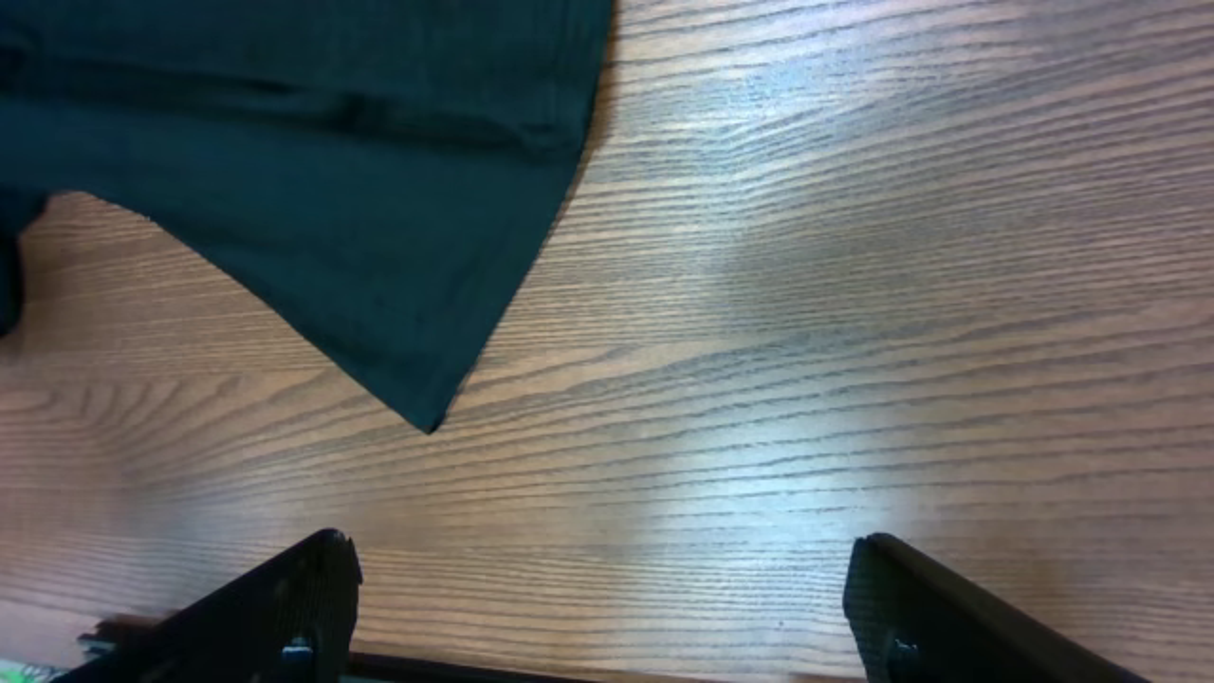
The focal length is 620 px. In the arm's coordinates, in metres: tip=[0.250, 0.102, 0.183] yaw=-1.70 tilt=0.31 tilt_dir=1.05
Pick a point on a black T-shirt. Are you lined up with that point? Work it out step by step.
Black T-shirt: at (338, 135)
Going straight down, the gripper lands at: (728, 288)
Error right in the image ≈ -0.199 m
Error up in the image ≈ 0.064 m
Image right, in the arm's axes = (cos(yaw), sin(yaw)) = (cos(-1.70), sin(-1.70)) = (-0.129, -0.992)
Image up, in the arm's axes = (-sin(yaw), cos(yaw)) = (0.992, -0.129)
Move = error right × image right + error up × image up = -0.199 × (-0.129, -0.992) + 0.064 × (0.992, -0.129) = (0.089, 0.189) m
Goal = tip + move = (0.250, 0.102) + (0.089, 0.189) = (0.339, 0.291) m
Distance to move = √(0.089² + 0.189²) = 0.209 m
Lined up (within 0.02 m)? 0.209 ≥ 0.02, so no
